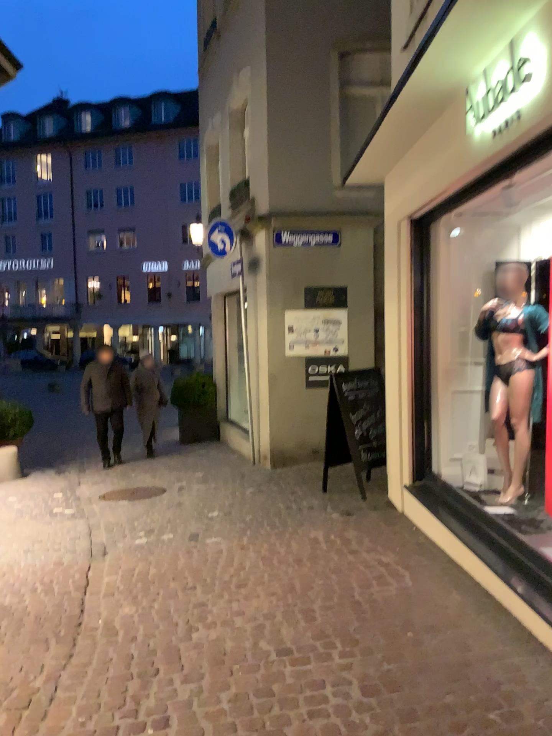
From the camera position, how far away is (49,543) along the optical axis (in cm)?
483

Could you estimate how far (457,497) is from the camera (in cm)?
438

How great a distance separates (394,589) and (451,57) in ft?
9.56

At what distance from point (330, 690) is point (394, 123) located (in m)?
3.42

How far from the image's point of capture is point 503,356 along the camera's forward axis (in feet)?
14.8

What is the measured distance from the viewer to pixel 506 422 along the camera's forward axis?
14.9 feet

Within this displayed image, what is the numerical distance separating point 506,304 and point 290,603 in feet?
8.70

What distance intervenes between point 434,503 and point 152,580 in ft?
6.95

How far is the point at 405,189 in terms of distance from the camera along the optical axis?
4.75 meters

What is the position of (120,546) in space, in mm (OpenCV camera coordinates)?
(-1189, 1438, 4699)

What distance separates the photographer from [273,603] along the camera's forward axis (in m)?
3.44

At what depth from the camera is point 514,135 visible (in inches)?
118

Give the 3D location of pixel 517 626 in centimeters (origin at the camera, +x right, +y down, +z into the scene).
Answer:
(119, 130, 297)

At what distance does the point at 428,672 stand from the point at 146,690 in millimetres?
1205

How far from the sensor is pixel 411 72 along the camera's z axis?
3305 millimetres

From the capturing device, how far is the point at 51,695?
8.50 ft

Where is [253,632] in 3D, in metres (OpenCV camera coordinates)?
(-0.11, 1.38, 3.09)

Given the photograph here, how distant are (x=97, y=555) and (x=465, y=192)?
3.62 meters
